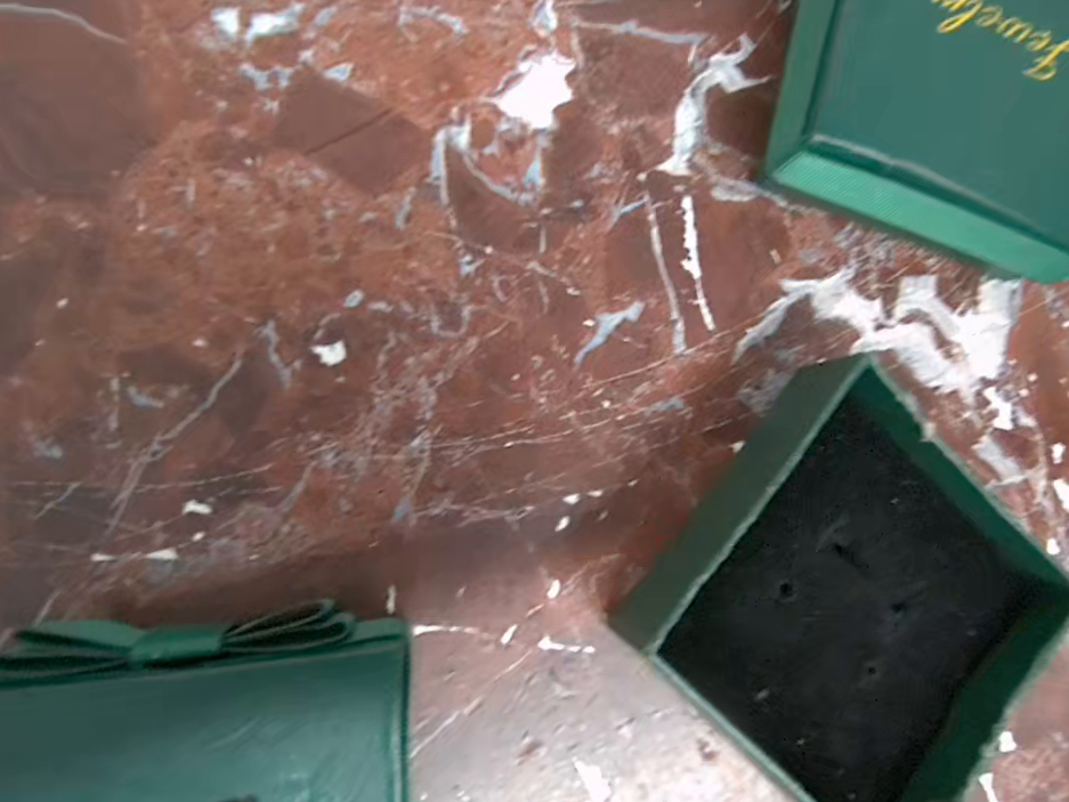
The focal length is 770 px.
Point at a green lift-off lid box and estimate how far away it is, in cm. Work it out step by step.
Position in the image: (844, 609)
Edges: (740, 747), (982, 494)
Size in the image = √((982 − 740)² + (747 − 494)²) = 350 px
Real size ≈ 8.1 cm
Depth = focal length × real size ÷ size in the image = 770 × 8.1 ÷ 350 = 17.8 cm
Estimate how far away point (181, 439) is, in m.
0.167
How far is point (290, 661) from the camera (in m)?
0.151
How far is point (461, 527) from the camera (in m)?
0.181
